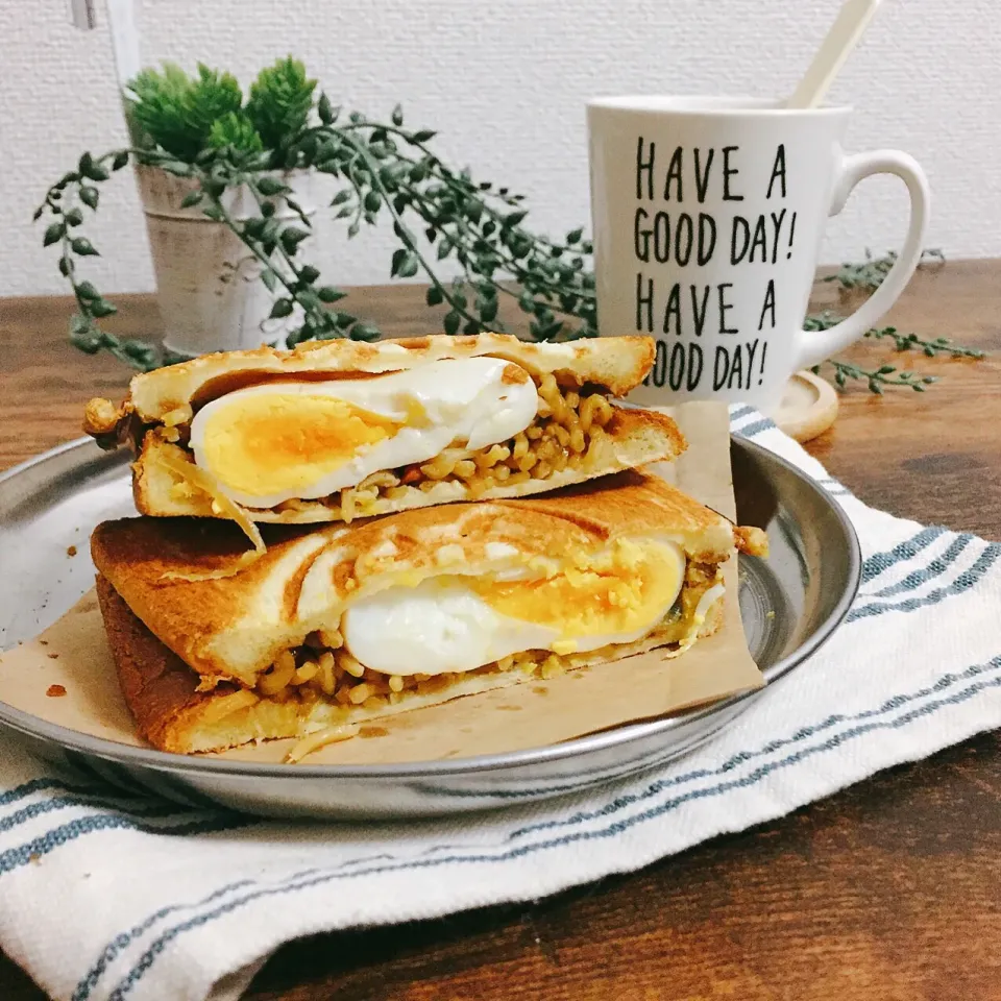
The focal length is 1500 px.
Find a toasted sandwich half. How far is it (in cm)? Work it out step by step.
Position in the image: (399, 607)
Endpoints: (113, 649), (764, 544)
Size in pixels = √((764 - 113)² + (649 - 544)²) = 659 px
Real size ≈ 13.3 cm
Depth = focal length · real size / size in pixels = 1500 · 13.3 / 659 = 30.3 cm
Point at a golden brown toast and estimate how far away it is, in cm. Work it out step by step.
Position in the image: (367, 560)
Endpoints: (127, 602), (722, 518)
Size in pixels = √((722 - 127)² + (602 - 518)²) = 601 px
Real size ≈ 12.1 cm
Depth = focal length · real size / size in pixels = 1500 · 12.1 / 601 = 30.2 cm
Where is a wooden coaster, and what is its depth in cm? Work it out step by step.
Position in the image: (806, 407)
Endpoints: (794, 437), (819, 376)
Size in pixels = √((819 - 794)² + (437 - 376)²) = 66 px
Real size ≈ 1.9 cm
Depth = focal length · real size / size in pixels = 1500 · 1.9 / 66 = 43.2 cm
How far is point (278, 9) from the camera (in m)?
0.550
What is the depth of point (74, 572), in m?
0.339
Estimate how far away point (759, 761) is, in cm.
27.8
